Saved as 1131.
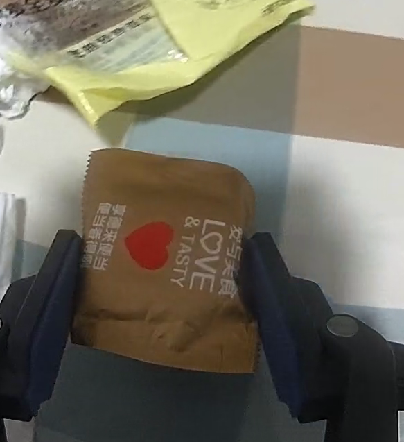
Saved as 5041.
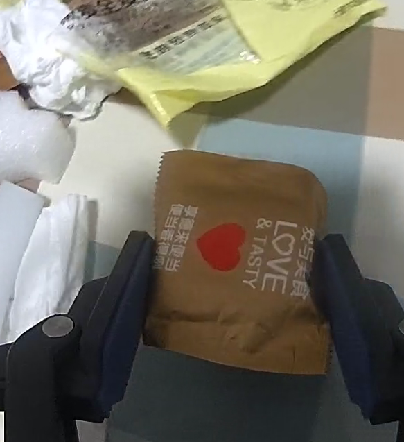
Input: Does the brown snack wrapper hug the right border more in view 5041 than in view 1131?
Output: yes
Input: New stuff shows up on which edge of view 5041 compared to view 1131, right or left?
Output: left
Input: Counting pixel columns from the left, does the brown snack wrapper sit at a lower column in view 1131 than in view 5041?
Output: yes
